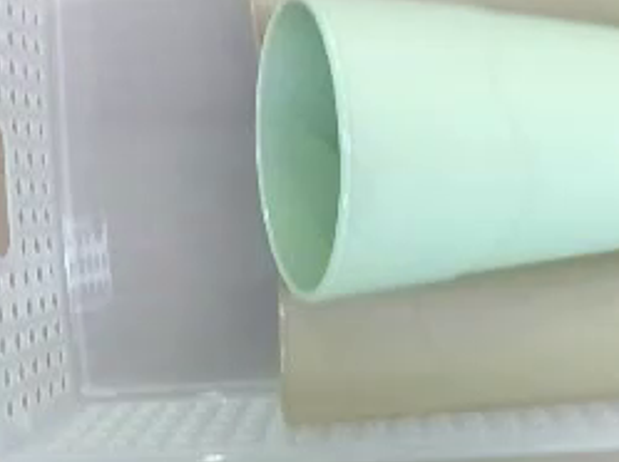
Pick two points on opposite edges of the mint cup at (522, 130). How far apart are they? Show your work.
Physical size ≈ 7.1 cm
Endpoints: (522, 16), (522, 264)
Size in the image = 264 − 16 = 248 px
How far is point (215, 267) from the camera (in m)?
0.373
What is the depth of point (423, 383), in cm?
29.3
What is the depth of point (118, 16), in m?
0.355
